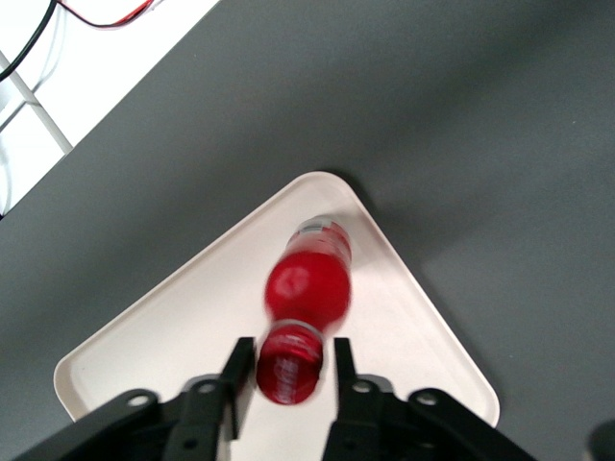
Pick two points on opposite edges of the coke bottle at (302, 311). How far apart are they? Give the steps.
Real size ≈ 3.6 cm
Endpoints: (265, 308), (345, 315)
Size in the image = √((345 − 265)² + (315 − 308)²) = 80 px
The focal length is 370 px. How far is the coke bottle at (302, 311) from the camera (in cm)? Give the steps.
Distance from the camera = focal length × real size / size in the image = 370 × 3.6 / 80 = 16.6 cm
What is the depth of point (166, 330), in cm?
34.9
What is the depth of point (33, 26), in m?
0.350
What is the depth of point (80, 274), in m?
0.361
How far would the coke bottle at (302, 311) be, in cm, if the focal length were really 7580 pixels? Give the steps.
Distance from the camera = focal length × real size / size in the image = 7580 × 3.6 / 80 = 341.1 cm
